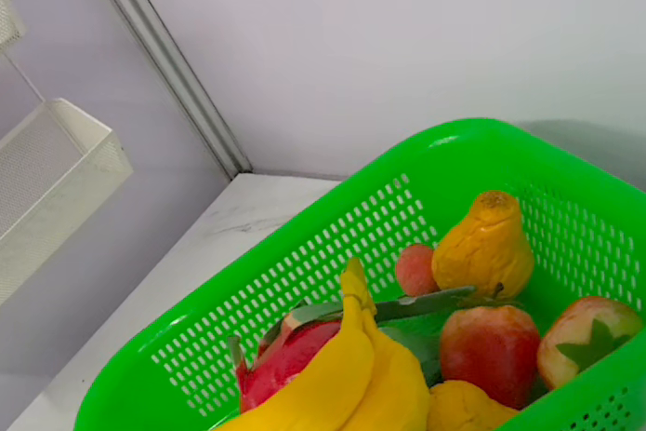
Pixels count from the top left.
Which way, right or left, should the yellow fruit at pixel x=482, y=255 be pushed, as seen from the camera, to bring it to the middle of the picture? left
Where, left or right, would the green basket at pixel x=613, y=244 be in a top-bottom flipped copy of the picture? right
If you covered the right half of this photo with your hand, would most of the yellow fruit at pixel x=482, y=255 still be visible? no
